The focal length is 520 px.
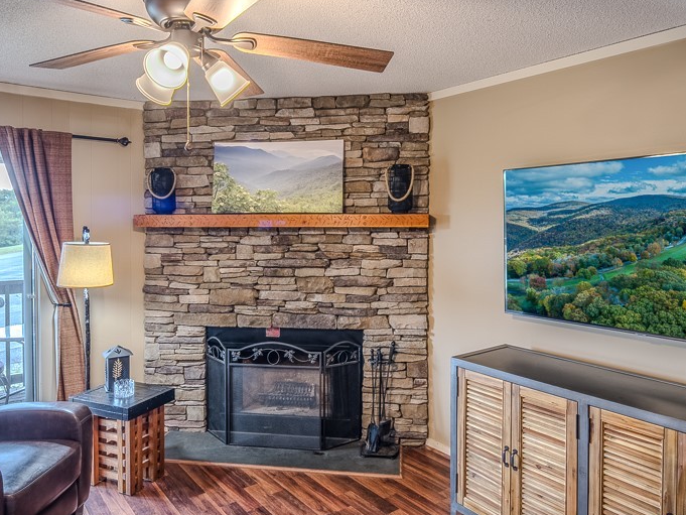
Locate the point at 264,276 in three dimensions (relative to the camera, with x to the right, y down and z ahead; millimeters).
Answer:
(-580, 144, 3806)

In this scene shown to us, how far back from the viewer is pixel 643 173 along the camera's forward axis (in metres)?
2.50

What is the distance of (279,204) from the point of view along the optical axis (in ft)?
12.2

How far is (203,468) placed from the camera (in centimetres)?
338

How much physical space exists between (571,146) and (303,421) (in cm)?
248

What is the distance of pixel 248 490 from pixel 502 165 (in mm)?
2526

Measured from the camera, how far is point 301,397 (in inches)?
147

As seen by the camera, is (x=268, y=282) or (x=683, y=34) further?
(x=268, y=282)

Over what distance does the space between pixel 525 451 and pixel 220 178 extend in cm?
266

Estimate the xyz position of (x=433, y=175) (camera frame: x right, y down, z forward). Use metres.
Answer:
(0.63, -0.56, 3.66)

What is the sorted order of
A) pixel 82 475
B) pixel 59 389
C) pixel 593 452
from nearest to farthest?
pixel 593 452 → pixel 82 475 → pixel 59 389

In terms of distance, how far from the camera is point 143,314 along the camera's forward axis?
396cm

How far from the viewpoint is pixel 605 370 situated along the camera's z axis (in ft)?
8.75

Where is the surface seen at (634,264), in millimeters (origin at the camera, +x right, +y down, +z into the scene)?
(1399, 37, 2540)

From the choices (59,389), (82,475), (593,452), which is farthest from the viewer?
(59,389)

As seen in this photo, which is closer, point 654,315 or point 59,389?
point 654,315

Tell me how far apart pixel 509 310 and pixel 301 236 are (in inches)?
59.7

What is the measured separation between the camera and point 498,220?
327 centimetres

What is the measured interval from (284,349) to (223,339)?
1.61 feet

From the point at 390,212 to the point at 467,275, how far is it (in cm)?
68

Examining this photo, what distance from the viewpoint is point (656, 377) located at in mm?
2573

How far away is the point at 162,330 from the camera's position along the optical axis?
3.90 m

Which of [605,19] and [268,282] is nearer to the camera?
[605,19]
